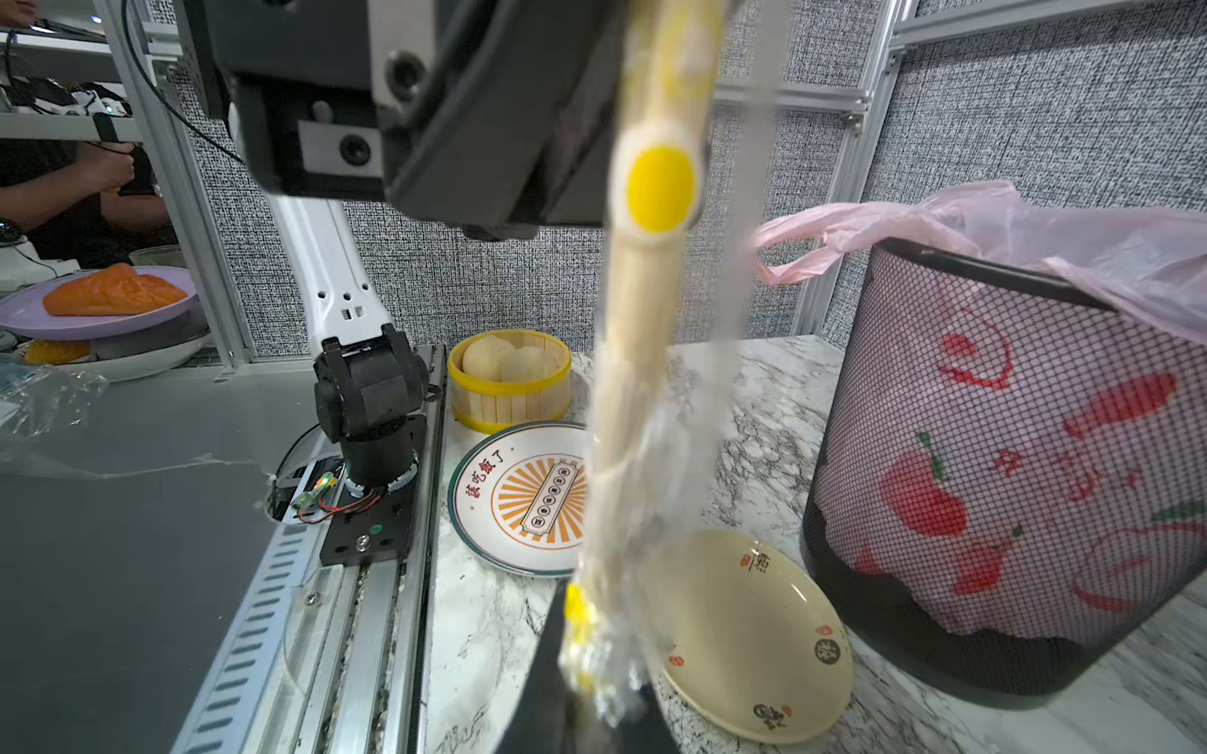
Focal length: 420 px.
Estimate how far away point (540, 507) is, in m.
0.427
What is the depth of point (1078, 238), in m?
0.295
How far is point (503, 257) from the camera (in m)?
0.720
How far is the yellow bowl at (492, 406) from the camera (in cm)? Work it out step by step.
Physical span: about 15.0 cm
Edge pixels: (449, 385), (568, 376)
Apparent span = sqrt((568 - 449)^2 + (385 - 376)^2) = 119 px
Depth = focal length * physical span / apparent span = 420 * 15.0 / 119 = 52.9 cm
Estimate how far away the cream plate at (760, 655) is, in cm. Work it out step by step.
Physical span: about 12.9 cm
Edge pixels: (673, 649), (841, 625)
Apparent span = sqrt((841 - 673)^2 + (649 - 625)^2) = 170 px
Depth = focal length * physical span / apparent span = 420 * 12.9 / 170 = 31.9 cm
